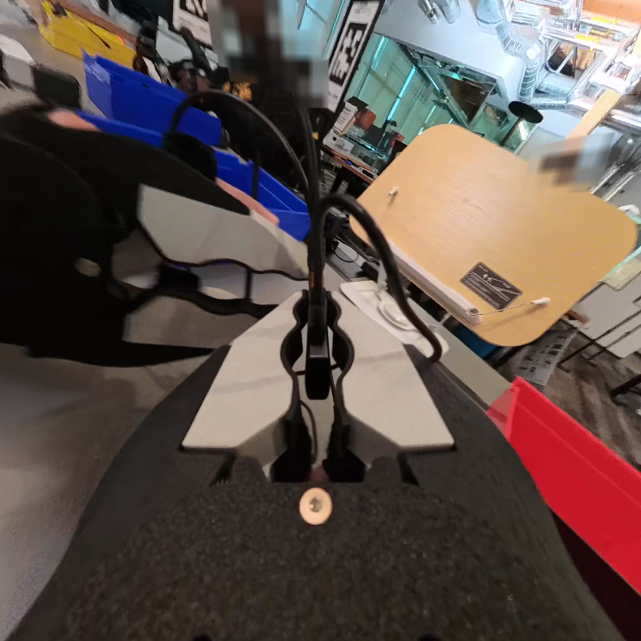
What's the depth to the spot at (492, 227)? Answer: Depth: 0.39 m.
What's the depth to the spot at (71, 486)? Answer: Depth: 0.17 m.
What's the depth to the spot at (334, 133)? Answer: Depth: 3.02 m.
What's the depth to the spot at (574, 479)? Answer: Depth: 0.33 m.
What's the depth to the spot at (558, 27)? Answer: Depth: 3.39 m.
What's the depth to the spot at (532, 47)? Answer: Depth: 3.52 m.
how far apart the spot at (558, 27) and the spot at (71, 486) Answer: Straight line: 5.90 m.
